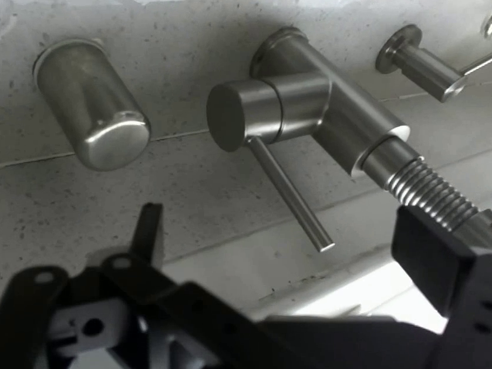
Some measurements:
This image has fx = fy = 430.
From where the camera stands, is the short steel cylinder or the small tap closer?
short steel cylinder
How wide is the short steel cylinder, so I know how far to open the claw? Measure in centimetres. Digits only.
4.0
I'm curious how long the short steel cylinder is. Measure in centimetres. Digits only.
7.7
